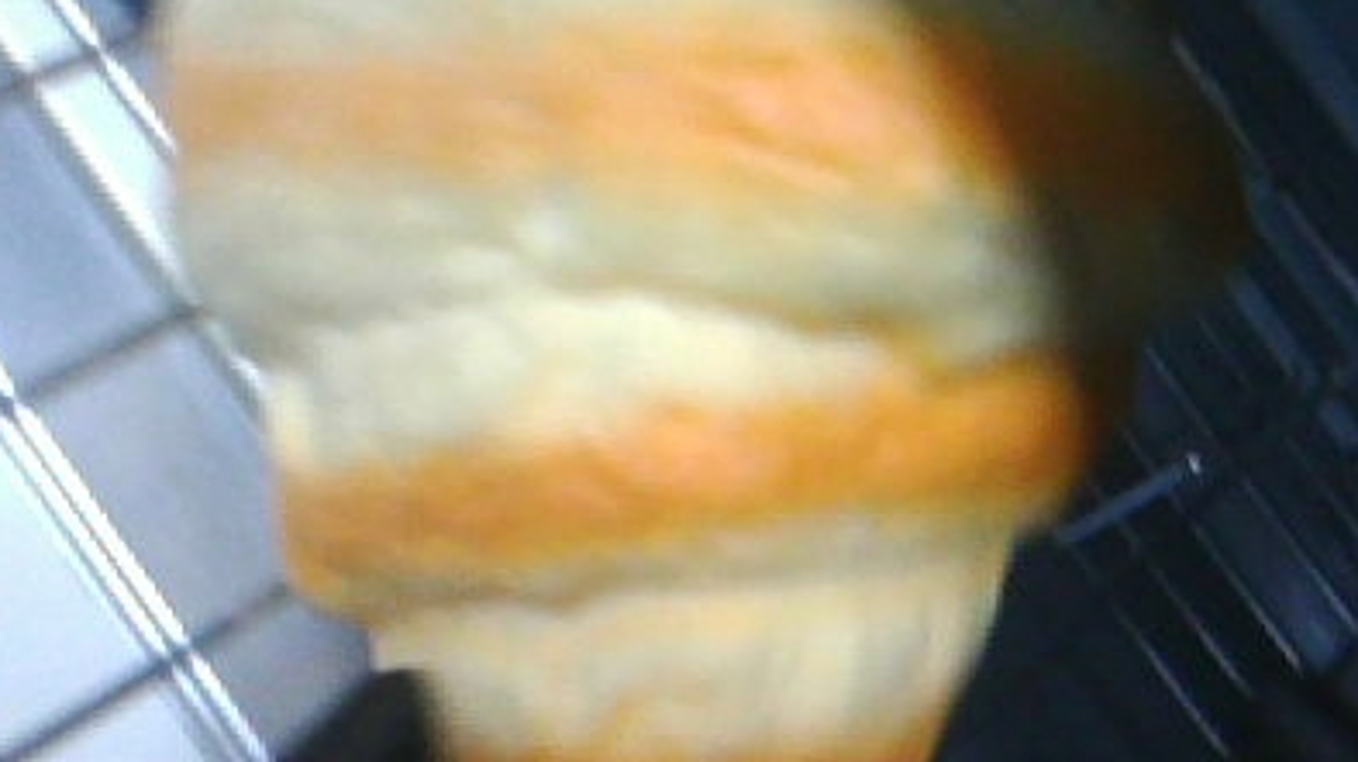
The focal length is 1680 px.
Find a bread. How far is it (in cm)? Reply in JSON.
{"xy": [704, 177], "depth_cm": 11.6}
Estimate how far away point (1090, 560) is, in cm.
23.8
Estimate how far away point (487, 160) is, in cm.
11.4
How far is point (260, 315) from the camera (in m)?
0.118
